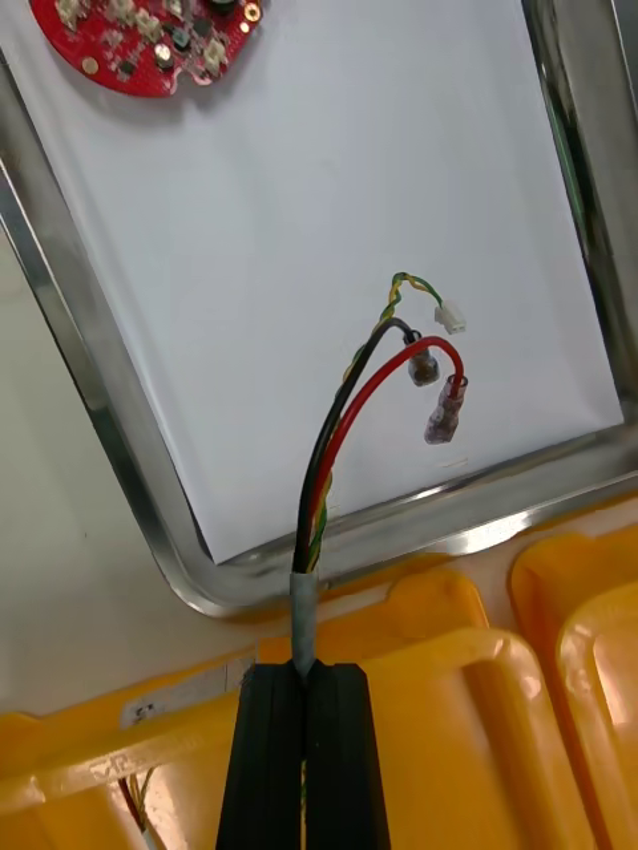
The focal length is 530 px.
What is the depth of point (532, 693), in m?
0.210
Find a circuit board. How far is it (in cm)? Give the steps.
Location: (142, 48)
Edges: (55, 48), (241, 48)
Size in the image = 241 - 55 = 186 px
Physical size: about 7.3 cm
Distance from the camera = focal length * physical size / size in the image = 530 * 7.3 / 186 = 20.8 cm
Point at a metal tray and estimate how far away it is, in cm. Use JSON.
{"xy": [594, 130], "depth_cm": 21.7}
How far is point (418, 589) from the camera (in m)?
0.266
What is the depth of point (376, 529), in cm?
25.5
